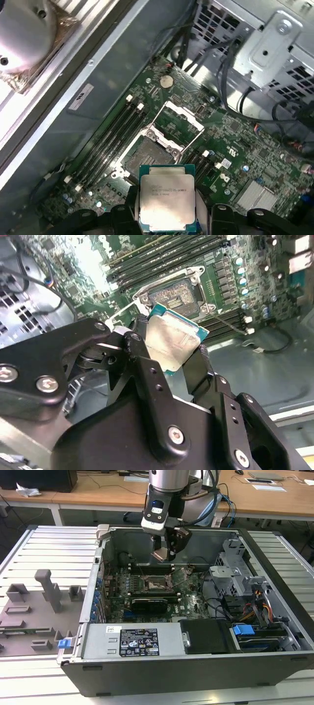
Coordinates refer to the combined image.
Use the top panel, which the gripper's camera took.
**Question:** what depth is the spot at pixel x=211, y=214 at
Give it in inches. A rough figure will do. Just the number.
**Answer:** 4

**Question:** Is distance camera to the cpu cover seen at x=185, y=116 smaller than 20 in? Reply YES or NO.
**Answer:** YES

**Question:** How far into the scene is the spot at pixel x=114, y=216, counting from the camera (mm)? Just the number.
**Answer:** 103

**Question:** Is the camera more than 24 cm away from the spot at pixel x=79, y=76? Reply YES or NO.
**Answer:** NO

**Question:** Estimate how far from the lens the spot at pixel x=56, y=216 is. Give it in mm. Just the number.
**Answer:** 289

